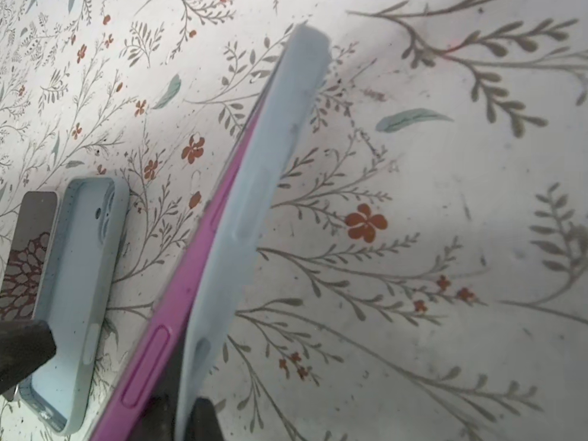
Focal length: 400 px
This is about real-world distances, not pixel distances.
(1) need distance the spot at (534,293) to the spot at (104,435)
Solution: About 121 mm
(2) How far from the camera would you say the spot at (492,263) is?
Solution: About 143 mm
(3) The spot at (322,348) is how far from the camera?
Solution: About 161 mm
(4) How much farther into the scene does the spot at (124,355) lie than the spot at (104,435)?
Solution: About 135 mm
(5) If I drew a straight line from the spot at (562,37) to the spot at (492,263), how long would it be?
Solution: About 69 mm
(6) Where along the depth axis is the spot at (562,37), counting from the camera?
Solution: About 147 mm
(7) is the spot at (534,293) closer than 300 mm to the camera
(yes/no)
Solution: Yes
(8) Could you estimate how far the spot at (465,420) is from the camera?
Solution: About 137 mm
